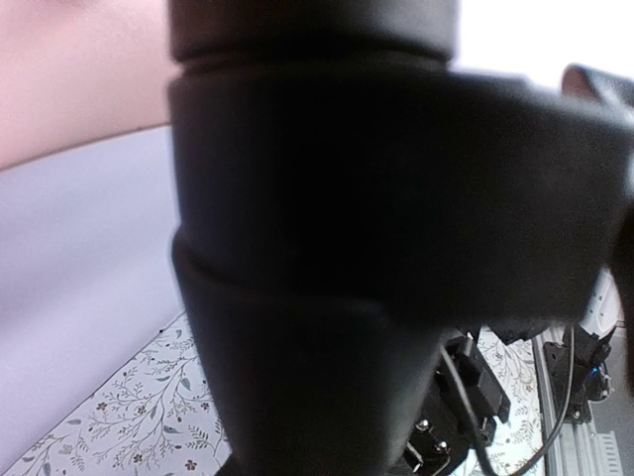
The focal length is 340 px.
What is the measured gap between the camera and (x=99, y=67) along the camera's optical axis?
0.404 metres

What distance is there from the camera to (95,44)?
0.383m

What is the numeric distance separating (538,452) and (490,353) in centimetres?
22.5

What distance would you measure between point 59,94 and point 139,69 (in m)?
0.160

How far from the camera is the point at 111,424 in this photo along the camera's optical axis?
0.400 m

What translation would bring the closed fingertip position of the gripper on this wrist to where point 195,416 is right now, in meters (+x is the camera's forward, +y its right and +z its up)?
(-0.019, -0.031, 0.005)

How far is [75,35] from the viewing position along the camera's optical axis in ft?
1.136

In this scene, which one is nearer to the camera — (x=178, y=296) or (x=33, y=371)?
(x=33, y=371)

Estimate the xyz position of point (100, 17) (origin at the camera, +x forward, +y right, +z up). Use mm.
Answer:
(374, -328, 332)

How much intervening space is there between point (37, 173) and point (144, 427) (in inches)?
15.66

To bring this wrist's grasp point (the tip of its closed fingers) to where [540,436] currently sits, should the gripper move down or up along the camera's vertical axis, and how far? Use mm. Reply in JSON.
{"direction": "down", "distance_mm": 259}

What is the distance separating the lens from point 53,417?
0.377 m

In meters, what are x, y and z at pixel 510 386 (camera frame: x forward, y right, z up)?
(0.474, 0.338, -0.262)

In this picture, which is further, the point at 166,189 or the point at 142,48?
the point at 166,189

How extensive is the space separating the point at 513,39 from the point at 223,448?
0.803 m

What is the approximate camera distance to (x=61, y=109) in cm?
36.4

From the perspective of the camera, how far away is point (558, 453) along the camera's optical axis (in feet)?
1.103

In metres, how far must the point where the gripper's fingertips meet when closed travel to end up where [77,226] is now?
0.493

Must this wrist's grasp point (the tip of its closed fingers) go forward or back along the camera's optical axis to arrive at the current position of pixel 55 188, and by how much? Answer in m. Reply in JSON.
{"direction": "forward", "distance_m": 0.289}

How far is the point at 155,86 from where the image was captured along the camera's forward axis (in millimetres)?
521

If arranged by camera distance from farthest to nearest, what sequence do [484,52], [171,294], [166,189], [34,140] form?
[171,294], [166,189], [484,52], [34,140]

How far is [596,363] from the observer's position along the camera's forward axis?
1.233 ft

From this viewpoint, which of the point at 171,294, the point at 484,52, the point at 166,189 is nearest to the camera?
the point at 484,52

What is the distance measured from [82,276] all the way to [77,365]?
0.153 metres

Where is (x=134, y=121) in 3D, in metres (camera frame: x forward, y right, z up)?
(0.497, -0.305, 0.190)

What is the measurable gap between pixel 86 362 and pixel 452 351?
563mm
